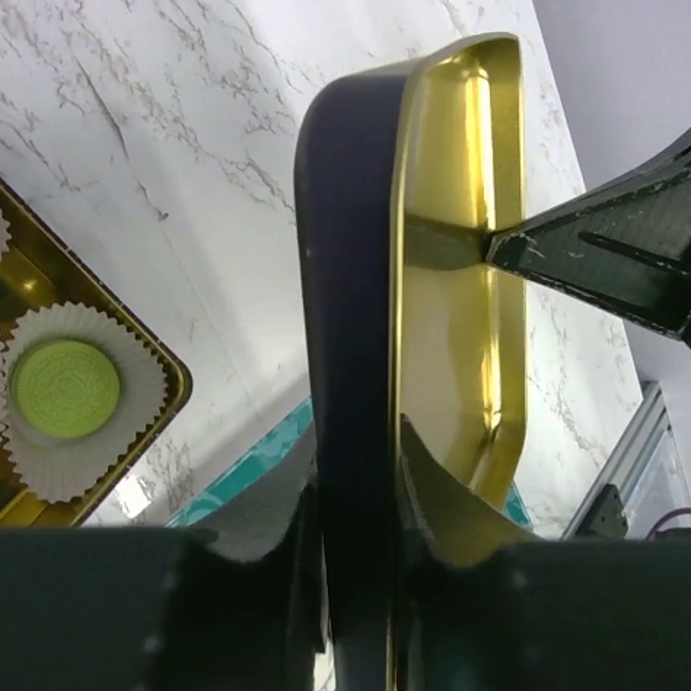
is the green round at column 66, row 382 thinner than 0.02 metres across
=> no
